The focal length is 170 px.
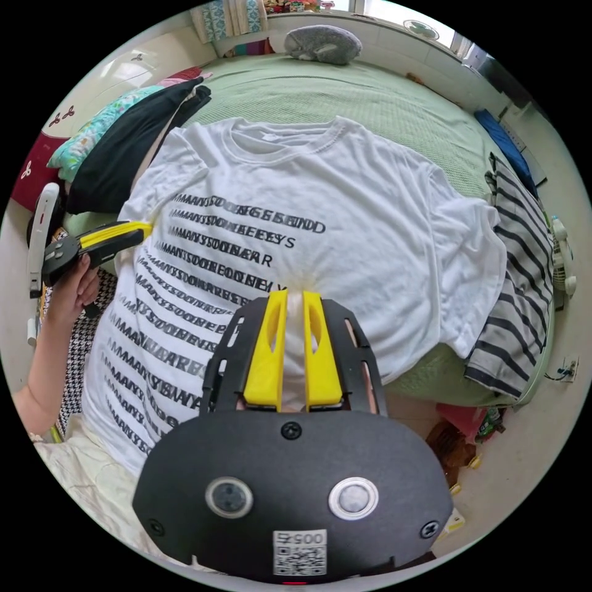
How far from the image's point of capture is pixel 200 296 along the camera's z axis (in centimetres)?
18.1

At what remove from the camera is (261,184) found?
0.18 metres

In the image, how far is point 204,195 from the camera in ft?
0.59

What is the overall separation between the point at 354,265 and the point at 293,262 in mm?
59

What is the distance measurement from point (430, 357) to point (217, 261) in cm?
25.6

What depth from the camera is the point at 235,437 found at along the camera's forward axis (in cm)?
4.1

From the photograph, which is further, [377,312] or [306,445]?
[377,312]

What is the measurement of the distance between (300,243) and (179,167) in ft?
0.83

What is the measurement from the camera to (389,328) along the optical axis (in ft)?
0.50

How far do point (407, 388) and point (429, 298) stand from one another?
0.391 feet

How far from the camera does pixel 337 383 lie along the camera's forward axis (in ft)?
0.21

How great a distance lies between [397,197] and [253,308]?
0.20m

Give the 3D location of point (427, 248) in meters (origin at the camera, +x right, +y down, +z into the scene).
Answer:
(0.145, -0.054, 0.154)

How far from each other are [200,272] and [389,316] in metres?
0.20

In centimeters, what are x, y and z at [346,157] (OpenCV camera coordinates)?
(6.5, -17.9, 17.2)

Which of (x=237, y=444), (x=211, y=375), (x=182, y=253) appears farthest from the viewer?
(x=182, y=253)

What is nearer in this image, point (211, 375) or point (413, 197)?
point (211, 375)

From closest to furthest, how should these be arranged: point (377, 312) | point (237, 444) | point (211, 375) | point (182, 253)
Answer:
point (237, 444) → point (211, 375) → point (377, 312) → point (182, 253)

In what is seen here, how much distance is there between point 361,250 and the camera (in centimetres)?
15.8

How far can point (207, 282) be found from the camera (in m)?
0.17

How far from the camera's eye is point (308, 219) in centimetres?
16.6

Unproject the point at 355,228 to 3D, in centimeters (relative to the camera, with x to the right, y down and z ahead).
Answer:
(6.1, -7.1, 16.1)
